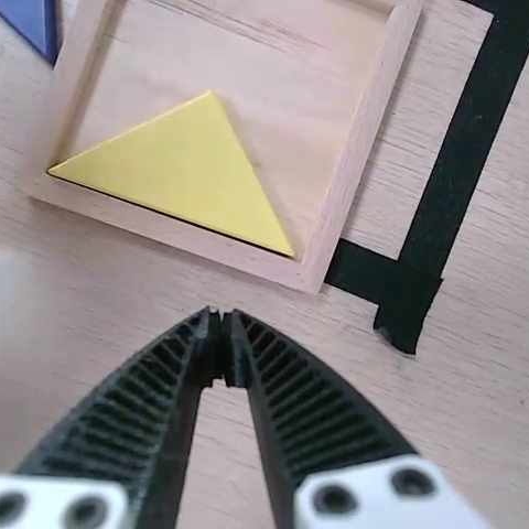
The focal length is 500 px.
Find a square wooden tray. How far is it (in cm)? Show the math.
Position in the image: (355, 175)
Opposite edges: (64, 42), (371, 149)
Span in the image = √((371 − 64)² + (149 − 42)²) = 325 px
Actual span ≈ 12.1 cm
Depth = focal length × actual span ÷ span in the image = 500 × 12.1 ÷ 325 = 18.6 cm
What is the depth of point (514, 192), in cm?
19.8
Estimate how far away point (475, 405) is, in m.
0.200
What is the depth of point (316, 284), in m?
0.190
